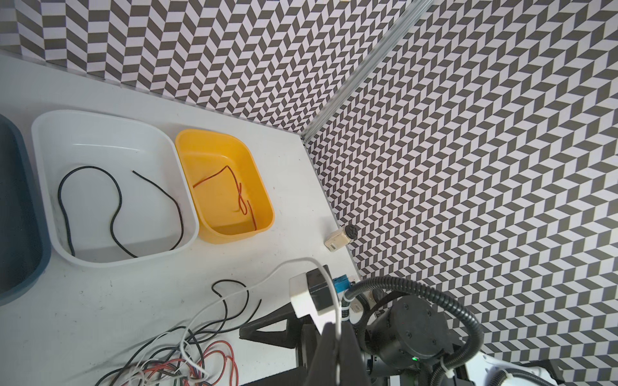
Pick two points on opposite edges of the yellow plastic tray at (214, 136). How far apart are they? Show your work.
Actual size ≈ 25.8 cm
Opposite edges: (211, 131), (241, 239)
Apparent size = √((241 − 211)² + (239 − 131)²) = 112 px
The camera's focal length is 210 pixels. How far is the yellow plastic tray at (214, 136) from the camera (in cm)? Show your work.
Depth = focal length × actual size / apparent size = 210 × 25.8 / 112 = 48.4 cm
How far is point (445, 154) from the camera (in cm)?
60.3
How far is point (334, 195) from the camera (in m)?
0.84
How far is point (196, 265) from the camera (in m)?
0.43
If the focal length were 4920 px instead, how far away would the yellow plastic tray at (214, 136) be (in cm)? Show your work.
Depth = focal length × actual size / apparent size = 4920 × 25.8 / 112 = 1133.4 cm
